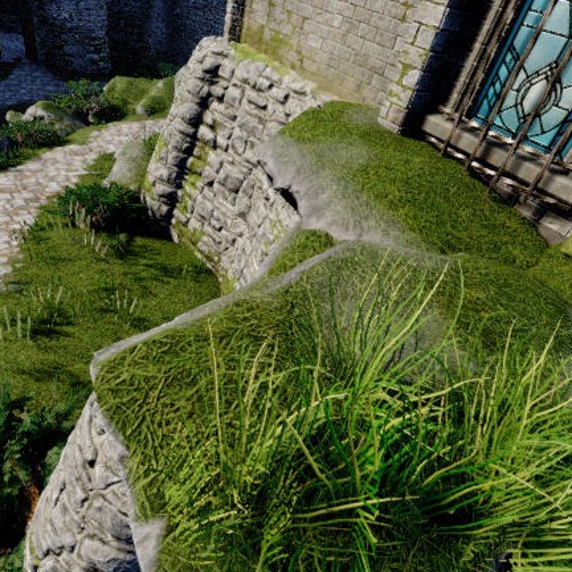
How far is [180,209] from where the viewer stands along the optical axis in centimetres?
1042

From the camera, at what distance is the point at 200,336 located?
2.45 m

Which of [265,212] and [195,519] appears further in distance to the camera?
[265,212]

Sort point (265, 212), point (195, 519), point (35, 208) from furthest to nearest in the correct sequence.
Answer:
point (35, 208) → point (265, 212) → point (195, 519)

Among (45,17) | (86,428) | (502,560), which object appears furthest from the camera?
(45,17)

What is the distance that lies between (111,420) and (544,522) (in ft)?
6.98

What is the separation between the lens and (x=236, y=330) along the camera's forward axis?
101 inches

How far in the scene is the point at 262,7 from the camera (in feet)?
26.5

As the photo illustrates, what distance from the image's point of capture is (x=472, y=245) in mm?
4703

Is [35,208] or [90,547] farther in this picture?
[35,208]

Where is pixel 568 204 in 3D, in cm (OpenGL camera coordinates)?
(330, 96, -519)

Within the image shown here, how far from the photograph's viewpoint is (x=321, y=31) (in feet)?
23.6

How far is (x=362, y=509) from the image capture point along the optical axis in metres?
1.97

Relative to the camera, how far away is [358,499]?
6.08ft

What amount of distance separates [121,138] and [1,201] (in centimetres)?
670

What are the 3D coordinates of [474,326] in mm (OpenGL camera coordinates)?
(1412, -303, -3295)

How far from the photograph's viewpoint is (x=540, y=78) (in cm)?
513

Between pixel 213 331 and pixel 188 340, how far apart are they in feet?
0.57

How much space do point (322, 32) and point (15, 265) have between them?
739cm

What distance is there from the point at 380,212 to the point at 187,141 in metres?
6.57

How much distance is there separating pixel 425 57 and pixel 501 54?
876mm

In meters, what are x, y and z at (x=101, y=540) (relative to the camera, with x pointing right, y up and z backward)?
(-1.42, -1.95, -3.19)

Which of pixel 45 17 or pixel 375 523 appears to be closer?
pixel 375 523
